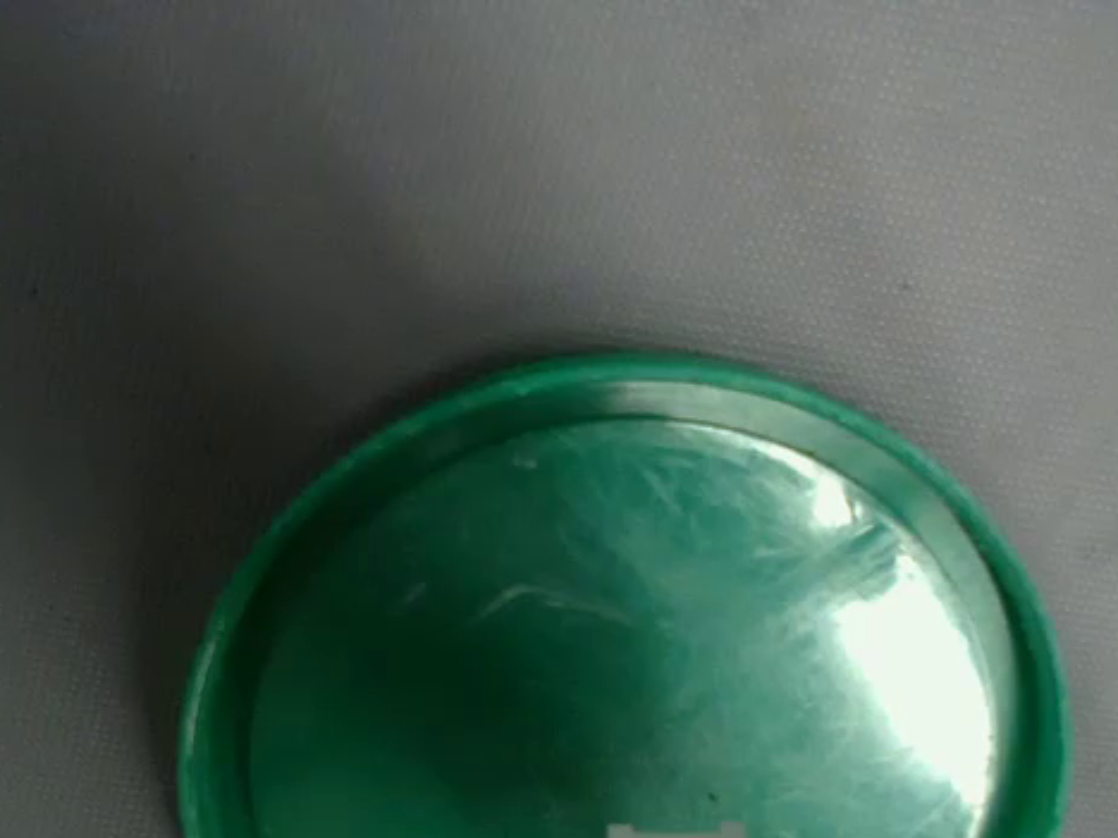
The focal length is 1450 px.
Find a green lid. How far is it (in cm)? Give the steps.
Pixel: (660, 595)
Edge pixels: (182, 782), (1052, 643)
Span in pixels = sqrt((1052 - 182)^2 + (782 - 643)^2) = 881 px
True span: about 8.5 cm
Depth = focal length * true span / span in pixels = 1450 * 8.5 / 881 = 14.0 cm
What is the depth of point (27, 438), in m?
0.133
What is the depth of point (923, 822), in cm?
15.0
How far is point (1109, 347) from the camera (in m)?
0.136
